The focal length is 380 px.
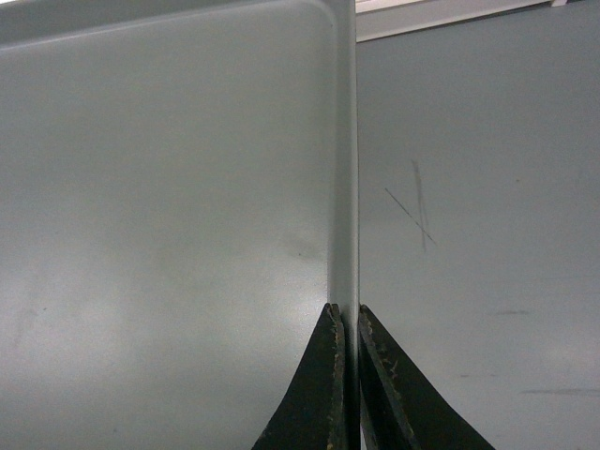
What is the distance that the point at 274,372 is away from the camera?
10.6 cm

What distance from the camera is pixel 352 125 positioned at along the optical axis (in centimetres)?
12.3

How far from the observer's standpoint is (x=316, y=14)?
0.161 m

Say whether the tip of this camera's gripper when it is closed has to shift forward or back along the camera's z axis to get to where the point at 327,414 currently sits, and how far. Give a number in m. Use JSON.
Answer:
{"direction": "back", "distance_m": 0.037}

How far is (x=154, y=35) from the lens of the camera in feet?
0.572

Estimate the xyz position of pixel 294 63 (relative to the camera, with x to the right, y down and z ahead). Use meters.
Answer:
(-0.006, -0.068, 0.150)

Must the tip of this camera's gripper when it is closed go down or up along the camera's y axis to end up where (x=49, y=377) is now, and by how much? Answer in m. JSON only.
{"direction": "down", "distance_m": 0.023}

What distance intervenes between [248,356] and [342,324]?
3.5 cm

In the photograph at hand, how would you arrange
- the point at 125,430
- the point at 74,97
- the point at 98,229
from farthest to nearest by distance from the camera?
1. the point at 74,97
2. the point at 98,229
3. the point at 125,430

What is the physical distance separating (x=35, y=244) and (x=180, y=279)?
63 millimetres

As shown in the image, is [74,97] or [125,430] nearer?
[125,430]

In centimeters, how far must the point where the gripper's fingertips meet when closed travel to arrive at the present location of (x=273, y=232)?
3.6

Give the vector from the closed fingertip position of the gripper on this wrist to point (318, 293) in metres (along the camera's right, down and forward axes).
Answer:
(-0.006, -0.005, 0.009)

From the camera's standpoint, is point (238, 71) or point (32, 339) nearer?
point (32, 339)

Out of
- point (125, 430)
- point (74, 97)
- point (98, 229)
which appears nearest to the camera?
point (125, 430)

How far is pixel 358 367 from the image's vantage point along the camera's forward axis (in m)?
0.085

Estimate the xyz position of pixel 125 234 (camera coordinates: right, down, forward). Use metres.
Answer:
(-0.065, 0.001, 0.131)

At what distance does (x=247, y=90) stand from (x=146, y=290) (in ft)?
0.281

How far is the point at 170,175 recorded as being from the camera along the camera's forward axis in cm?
13.9

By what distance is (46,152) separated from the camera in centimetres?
15.8

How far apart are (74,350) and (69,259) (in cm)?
3.3

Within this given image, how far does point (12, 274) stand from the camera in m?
0.135

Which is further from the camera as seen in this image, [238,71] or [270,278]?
[238,71]

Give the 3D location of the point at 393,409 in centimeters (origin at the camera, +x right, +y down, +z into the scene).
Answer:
(1.5, 3.1, 6.5)

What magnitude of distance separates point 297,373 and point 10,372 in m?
0.109

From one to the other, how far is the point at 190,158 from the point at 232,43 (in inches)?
2.35

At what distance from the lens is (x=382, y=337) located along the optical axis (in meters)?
0.083
